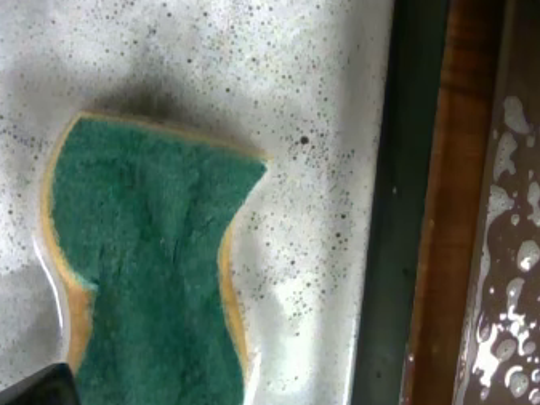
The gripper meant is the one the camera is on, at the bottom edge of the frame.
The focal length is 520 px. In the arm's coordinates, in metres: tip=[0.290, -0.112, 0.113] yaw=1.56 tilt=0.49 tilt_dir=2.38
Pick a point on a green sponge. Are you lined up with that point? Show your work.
Green sponge: at (146, 316)
Going straight down, the gripper lands at: (236, 262)
Error right in the picture ≈ -0.034 m
Error up in the picture ≈ -0.010 m
Picture right, in the arm's axes = (cos(yaw), sin(yaw)) = (cos(1.56), sin(1.56)) = (0.011, 1.000)
Picture up, in the arm's axes = (-sin(yaw), cos(yaw)) = (-1.000, 0.011)
Move = error right × picture right + error up × picture up = -0.034 × (0.011, 1.000) + (-0.010) × (-1.000, 0.011) = (0.010, -0.034) m
Target = tip + move = (0.290, -0.112) + (0.010, -0.034) = (0.300, -0.146) m
Length of the move = √(0.010² + (-0.034)²) = 0.035 m
Lined up (within 0.02 m)? 0.035 ≥ 0.02, so no
